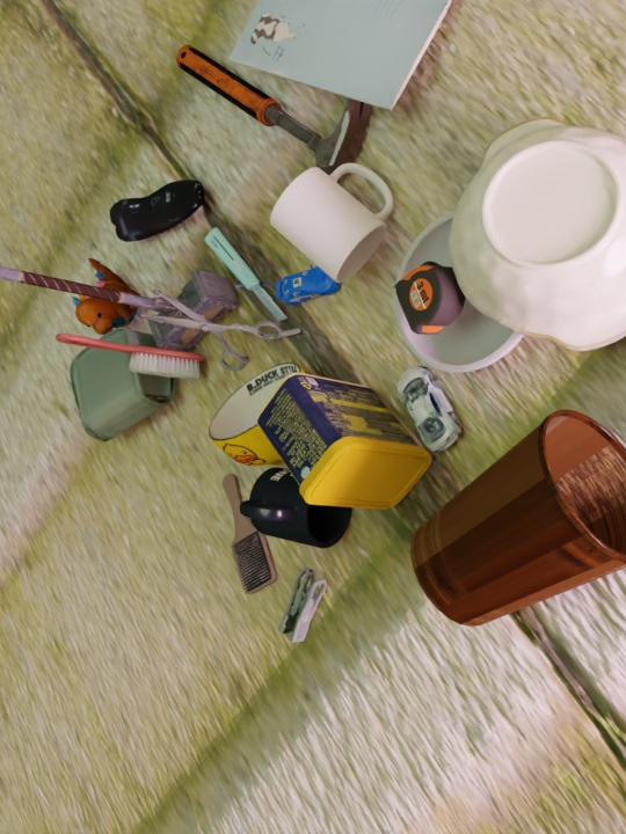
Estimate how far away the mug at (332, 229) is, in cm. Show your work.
Edges: (297, 176), (377, 249)
Real size across the line of sight ≈ 10.7 cm
Apparent size = √((377 - 297)² + (249 - 176)²) = 108 px
Focal length ≈ 1060 px
Depth = focal length × real size / apparent size = 1060 × 10.7 / 108 = 105.0 cm
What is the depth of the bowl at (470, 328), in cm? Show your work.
Edges: (419, 235), (494, 363)
Real size across the line of sight ≈ 13.5 cm
Apparent size = √((494 - 419)² + (363 - 235)²) = 148 px
Depth = focal length × real size / apparent size = 1060 × 13.5 / 148 = 96.7 cm
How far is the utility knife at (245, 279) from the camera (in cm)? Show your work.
Edges: (209, 231), (280, 321)
Real size across the line of sight ≈ 12.9 cm
Apparent size = √((280 - 209)² + (321 - 231)²) = 115 px
Depth = focal length × real size / apparent size = 1060 × 12.9 / 115 = 118.9 cm
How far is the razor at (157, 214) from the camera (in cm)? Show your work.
Edges: (113, 224), (205, 192)
Real size across the line of sight ≈ 11.6 cm
Apparent size = √((205 - 113)² + (224 - 192)²) = 97 px
Depth = focal length × real size / apparent size = 1060 × 11.6 / 97 = 126.8 cm
